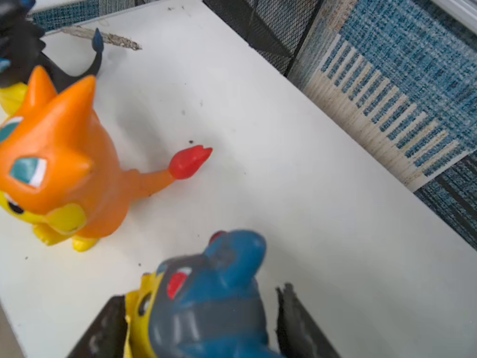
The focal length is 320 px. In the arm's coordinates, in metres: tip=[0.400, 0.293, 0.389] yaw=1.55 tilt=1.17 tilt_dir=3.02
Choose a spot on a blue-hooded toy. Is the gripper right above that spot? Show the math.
Blue-hooded toy: at (209, 320)
Spot straight below the gripper: (198, 316)
Error right in the picture ≈ -0.002 m
Error up in the picture ≈ -0.005 m
Picture right, in the arm's axes = (cos(yaw), sin(yaw)) = (cos(1.55), sin(1.55)) = (0.021, 1.000)
Picture up, in the arm's axes = (-sin(yaw), cos(yaw)) = (-1.000, 0.021)
Move = error right × picture right + error up × picture up = -0.002 × (0.021, 1.000) + (-0.005) × (-1.000, 0.021) = (0.005, -0.002) m
Target = tip + move = (0.400, 0.293) + (0.005, -0.002) = (0.405, 0.291) m
Length of the move = √(0.005² + (-0.002)²) = 0.005 m
Lined up (within 0.02 m)? 0.005 < 0.02, so yes
